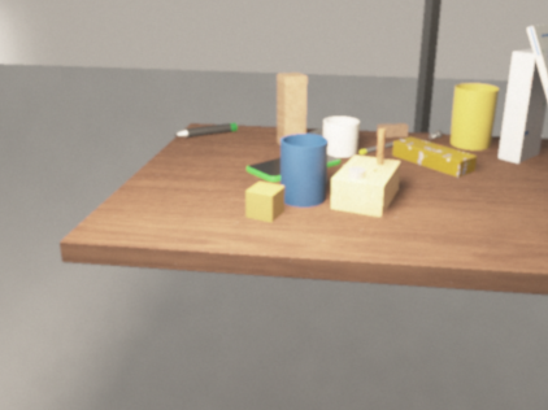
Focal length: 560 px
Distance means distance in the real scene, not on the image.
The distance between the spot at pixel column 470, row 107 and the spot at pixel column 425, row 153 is 15 cm.
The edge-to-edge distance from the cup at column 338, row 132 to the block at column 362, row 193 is 12 cm.
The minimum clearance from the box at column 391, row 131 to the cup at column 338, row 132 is 9 cm.
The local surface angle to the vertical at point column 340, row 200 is 0°.
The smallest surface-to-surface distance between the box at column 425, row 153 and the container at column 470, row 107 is 9 cm.
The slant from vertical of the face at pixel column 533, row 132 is 0°.
